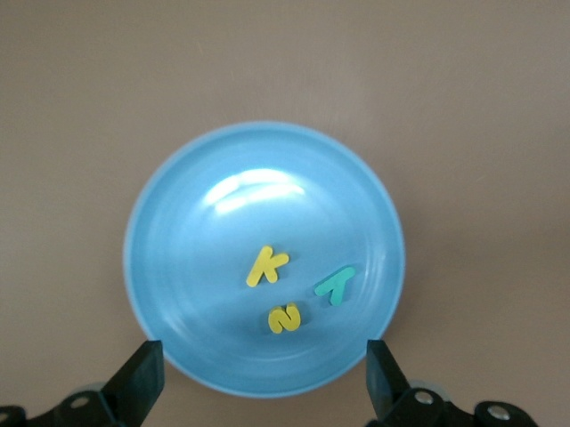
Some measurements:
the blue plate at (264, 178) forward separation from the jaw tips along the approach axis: 4.0 in
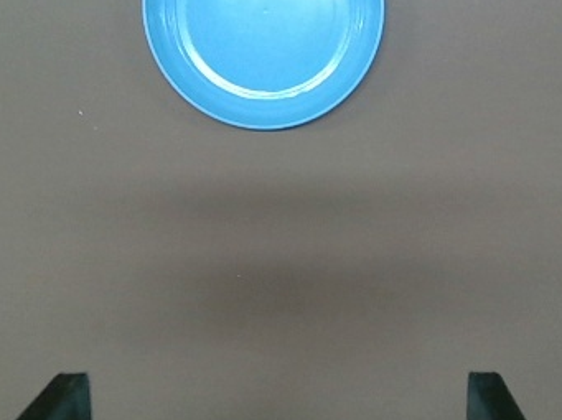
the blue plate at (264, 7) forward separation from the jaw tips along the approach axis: 15.2 in
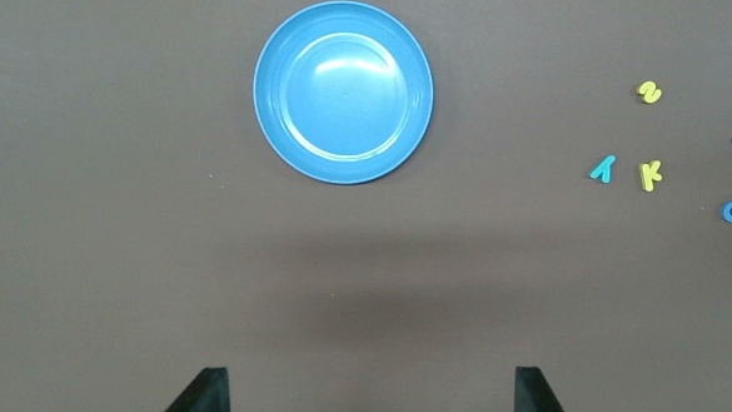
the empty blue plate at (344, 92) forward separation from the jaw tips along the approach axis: 15.6 in
